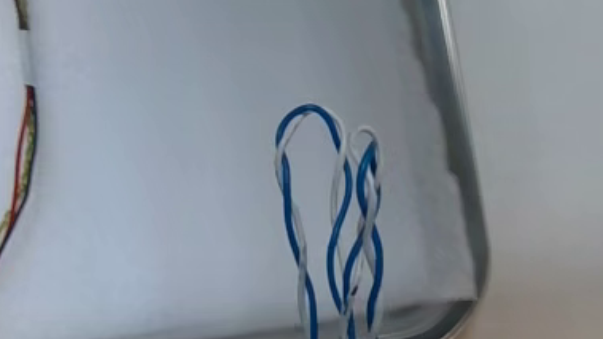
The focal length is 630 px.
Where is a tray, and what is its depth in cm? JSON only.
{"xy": [88, 67], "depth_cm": 27.4}
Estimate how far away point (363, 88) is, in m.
0.263
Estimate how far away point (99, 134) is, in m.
0.274
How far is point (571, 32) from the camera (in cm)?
25.8
